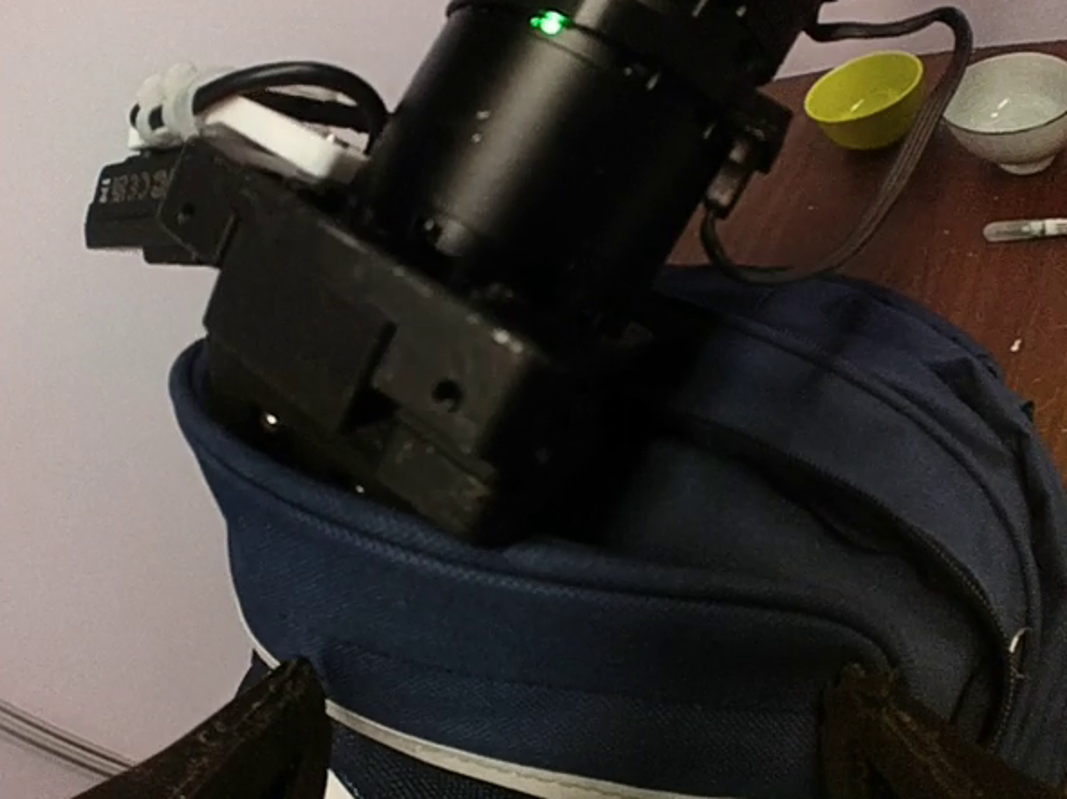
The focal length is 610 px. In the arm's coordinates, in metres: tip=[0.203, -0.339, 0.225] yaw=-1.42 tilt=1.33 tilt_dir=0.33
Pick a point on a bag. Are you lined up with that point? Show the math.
Bag: at (562, 702)
Where the gripper would land if lowered vertically: (577, 702)
Gap right in the image ≈ 0.006 m (measured in the arm's xy plane; from this camera angle, the point appears left of the landing spot)
Gap up in the image ≈ -0.005 m
Image right, in the arm's axes = (cos(yaw), sin(yaw)) = (cos(-1.42), sin(-1.42)) = (0.150, -0.989)
Image up, in the arm's axes = (-sin(yaw), cos(yaw)) = (0.989, 0.150)
Move = gap right × image right + gap up × image up = 0.006 × (0.150, -0.989) + (-0.005) × (0.989, 0.150) = (-0.004, -0.007) m
Target = tip + move = (0.203, -0.339) + (-0.004, -0.007) = (0.199, -0.346) m
Distance to move = √((-0.004)² + (-0.007)²) = 0.008 m
Lined up (within 0.02 m)? 0.008 < 0.02, so yes
